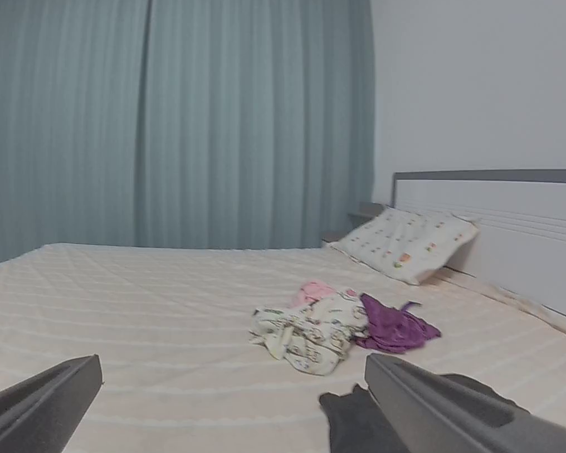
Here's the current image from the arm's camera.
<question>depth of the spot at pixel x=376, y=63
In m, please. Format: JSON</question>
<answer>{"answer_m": 1.863}</answer>
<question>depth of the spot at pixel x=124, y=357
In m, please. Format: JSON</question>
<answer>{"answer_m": 0.508}</answer>
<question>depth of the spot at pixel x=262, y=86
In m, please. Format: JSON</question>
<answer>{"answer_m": 1.773}</answer>
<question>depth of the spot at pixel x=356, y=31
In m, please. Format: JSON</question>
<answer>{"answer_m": 1.850}</answer>
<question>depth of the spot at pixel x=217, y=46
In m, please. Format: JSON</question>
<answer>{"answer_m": 1.674}</answer>
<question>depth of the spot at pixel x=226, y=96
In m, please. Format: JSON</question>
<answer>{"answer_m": 1.731}</answer>
